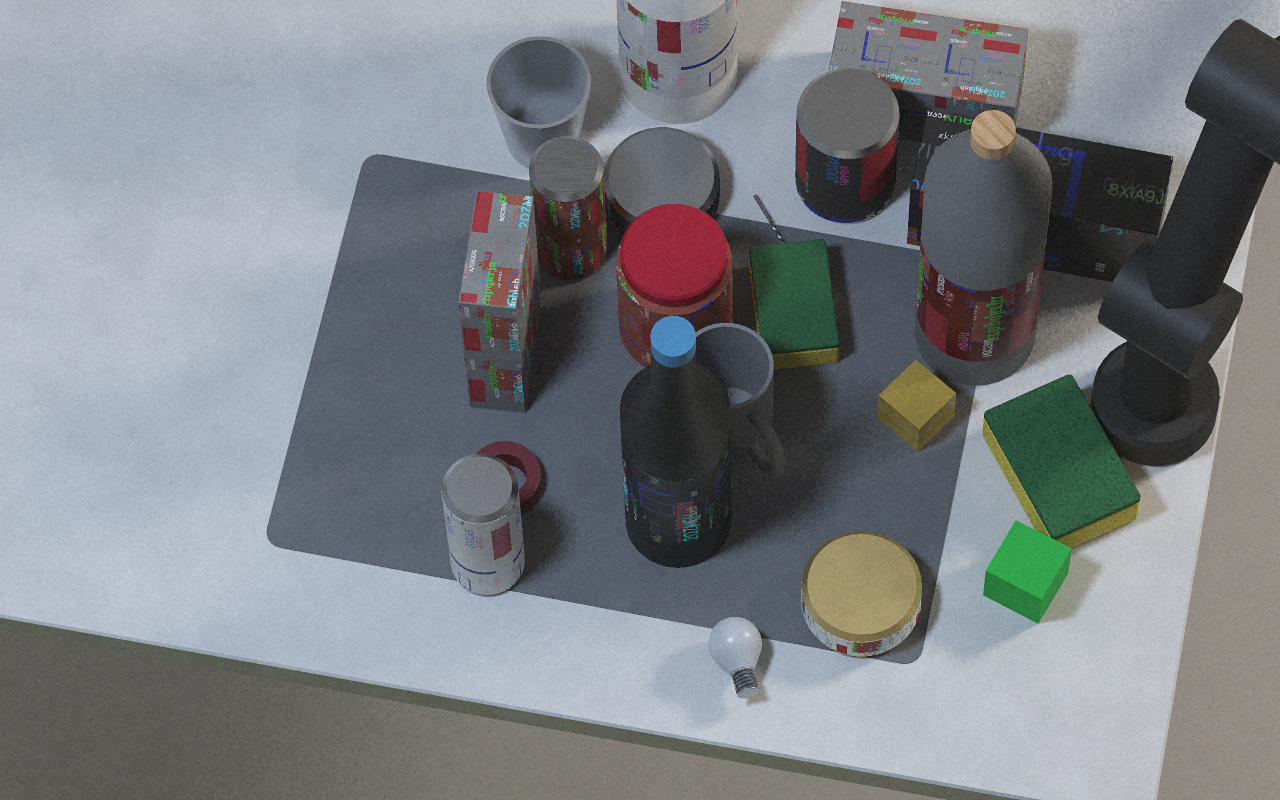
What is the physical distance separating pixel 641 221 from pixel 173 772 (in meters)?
1.081

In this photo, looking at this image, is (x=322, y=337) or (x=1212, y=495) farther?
(x=1212, y=495)

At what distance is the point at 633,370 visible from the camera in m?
3.819

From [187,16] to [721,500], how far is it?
59.7 cm

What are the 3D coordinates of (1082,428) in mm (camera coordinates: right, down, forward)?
(316, 20, 3753)

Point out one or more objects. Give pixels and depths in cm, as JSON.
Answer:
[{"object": "cube", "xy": [1027, 571], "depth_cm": 369.8}, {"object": "cup", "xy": [538, 93], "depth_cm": 389.2}]

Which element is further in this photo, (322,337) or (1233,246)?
(322,337)

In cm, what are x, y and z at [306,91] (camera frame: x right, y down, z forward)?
(-24.9, -23.0, 392.2)

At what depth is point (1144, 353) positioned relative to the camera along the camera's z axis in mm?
3664

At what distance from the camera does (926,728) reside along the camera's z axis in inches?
145.55

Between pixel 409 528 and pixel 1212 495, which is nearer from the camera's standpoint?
pixel 409 528

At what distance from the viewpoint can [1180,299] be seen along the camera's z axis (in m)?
3.604

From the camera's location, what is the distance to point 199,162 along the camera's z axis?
12.790 ft

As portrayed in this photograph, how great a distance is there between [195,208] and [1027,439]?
2.104ft

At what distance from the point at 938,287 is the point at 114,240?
0.624 meters

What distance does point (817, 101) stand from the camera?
3786mm

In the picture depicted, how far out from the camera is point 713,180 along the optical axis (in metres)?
3.844

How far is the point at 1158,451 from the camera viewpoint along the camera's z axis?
3.753 m
